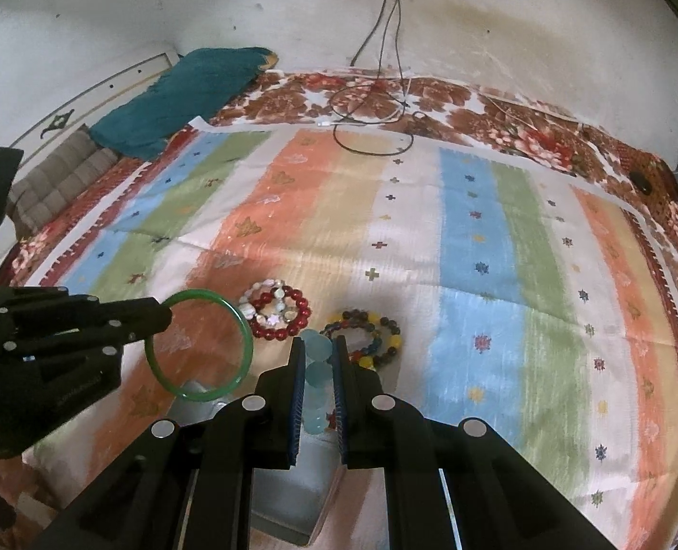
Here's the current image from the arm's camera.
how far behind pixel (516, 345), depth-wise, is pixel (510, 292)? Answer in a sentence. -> The gap is 1.8 inches.
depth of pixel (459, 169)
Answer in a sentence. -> The depth is 20.9 inches.
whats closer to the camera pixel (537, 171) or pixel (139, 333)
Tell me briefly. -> Pixel (139, 333).
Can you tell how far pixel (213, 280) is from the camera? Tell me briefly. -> 14.2 inches or so.
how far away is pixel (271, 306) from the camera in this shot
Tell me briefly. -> Approximately 13.4 inches.
